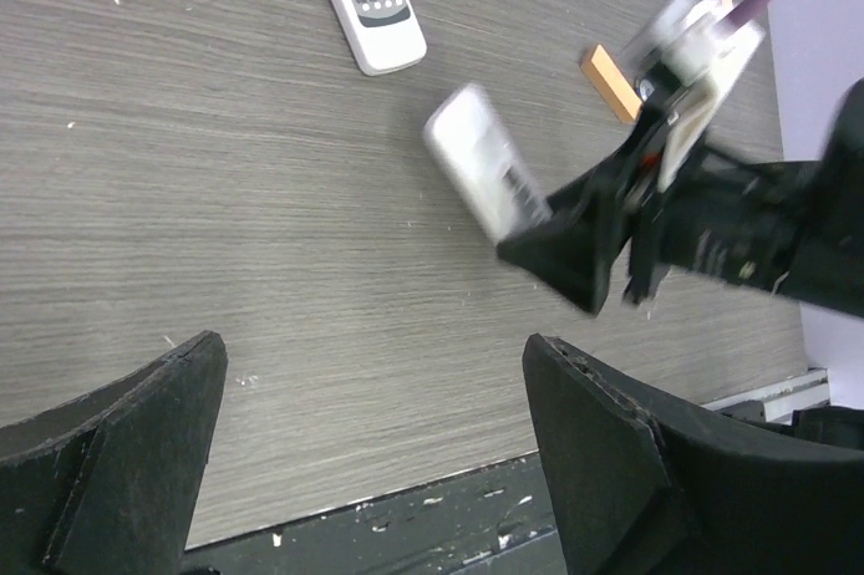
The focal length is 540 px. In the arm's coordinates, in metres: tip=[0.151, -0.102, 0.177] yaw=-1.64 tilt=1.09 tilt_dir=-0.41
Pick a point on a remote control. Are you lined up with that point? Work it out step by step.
Remote control: pixel (376, 26)
Where the gripper would land, going straight down: (214, 343)
Offset right in the image: about 0.090 m
Offset up in the image: about 0.204 m
Image right, in the arm's axes = (cos(yaw), sin(yaw)) = (cos(-1.64), sin(-1.64)) = (-0.069, -0.998)
Image up, in the arm's axes = (-sin(yaw), cos(yaw)) = (0.998, -0.069)
Move = offset right * image right + offset up * image up = 0.090 * (-0.069, -0.998) + 0.204 * (0.998, -0.069) = (0.197, -0.104) m
Goal = tip + move = (0.151, -0.102) + (0.197, -0.104) = (0.348, -0.206) m
Distance to move = sqrt(0.197^2 + (-0.104)^2) = 0.223 m
Lined up (within 0.02 m)? 0.223 >= 0.02, so no
